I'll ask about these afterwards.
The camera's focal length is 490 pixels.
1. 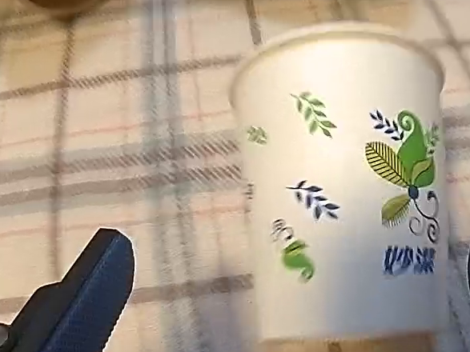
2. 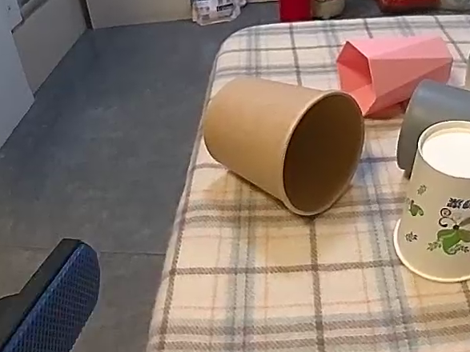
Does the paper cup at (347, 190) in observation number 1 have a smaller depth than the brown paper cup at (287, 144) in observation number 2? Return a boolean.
true
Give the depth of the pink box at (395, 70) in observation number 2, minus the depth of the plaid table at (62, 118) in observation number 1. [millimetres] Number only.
225
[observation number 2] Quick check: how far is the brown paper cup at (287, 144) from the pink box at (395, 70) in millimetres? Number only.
163
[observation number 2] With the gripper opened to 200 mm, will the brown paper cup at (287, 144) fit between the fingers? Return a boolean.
true
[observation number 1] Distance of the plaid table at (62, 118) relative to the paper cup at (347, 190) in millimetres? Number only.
142
